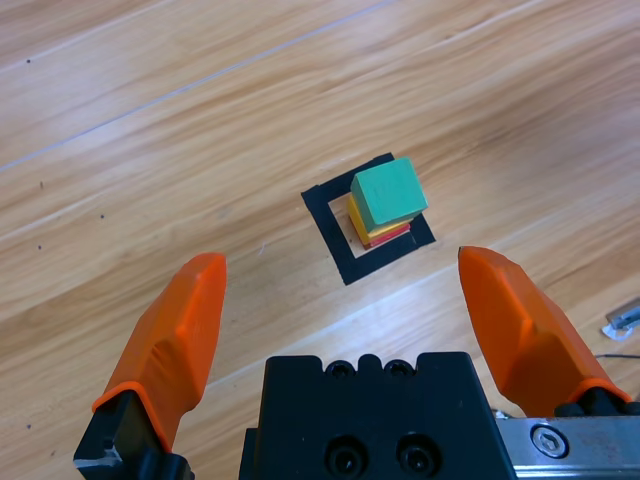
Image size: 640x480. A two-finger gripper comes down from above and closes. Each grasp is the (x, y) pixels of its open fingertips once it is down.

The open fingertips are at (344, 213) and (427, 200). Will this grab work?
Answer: Yes

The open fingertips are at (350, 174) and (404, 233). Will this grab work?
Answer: Yes

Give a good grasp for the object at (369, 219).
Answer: [[366, 160], [405, 239]]

